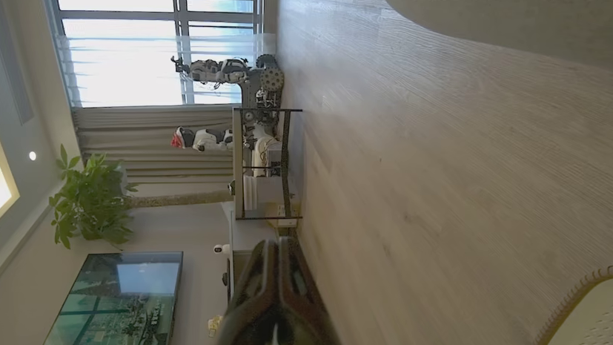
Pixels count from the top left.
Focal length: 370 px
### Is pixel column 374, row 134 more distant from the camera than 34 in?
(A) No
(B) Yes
B

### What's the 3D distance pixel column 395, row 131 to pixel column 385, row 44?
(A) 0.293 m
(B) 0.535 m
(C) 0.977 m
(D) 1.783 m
A

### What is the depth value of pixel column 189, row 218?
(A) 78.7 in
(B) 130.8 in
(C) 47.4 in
B

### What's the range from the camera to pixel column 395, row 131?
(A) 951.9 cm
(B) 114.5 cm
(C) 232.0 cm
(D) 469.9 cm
B

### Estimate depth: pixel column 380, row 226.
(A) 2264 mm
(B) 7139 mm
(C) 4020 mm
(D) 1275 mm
D

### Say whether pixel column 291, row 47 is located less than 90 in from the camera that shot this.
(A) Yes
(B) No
B

